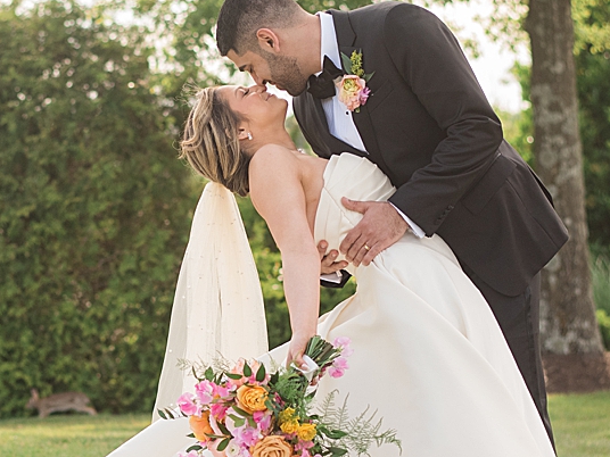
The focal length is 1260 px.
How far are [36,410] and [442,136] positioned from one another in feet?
21.7

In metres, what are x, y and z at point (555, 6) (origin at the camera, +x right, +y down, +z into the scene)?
(2.24, -2.01, 11.77)

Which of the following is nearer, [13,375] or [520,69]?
[13,375]

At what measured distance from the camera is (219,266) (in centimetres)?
429

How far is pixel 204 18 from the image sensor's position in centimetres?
1020

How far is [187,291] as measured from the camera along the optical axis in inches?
171

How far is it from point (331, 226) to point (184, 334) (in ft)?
2.30

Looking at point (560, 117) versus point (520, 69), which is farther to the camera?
point (520, 69)

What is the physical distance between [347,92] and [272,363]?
0.88 m

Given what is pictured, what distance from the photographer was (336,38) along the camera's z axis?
13.6 ft

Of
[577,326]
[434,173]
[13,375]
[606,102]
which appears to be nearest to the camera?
[434,173]

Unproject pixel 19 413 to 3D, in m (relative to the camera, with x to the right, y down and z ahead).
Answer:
(-2.30, 1.49, 9.97)

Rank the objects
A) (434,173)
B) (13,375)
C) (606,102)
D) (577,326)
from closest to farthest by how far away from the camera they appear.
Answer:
(434,173)
(13,375)
(577,326)
(606,102)

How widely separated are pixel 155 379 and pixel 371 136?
624 cm

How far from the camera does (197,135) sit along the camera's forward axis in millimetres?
4054

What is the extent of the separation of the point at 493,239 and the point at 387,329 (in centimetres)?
50

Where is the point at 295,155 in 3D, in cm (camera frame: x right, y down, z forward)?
(-3, -23, 401)

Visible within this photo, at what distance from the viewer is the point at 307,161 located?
404cm

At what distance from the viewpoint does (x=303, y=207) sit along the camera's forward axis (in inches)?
155

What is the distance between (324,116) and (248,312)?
2.34ft

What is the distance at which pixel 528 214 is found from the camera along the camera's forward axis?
13.5ft

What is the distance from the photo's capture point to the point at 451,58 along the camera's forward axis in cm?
403

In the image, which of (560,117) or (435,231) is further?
(560,117)
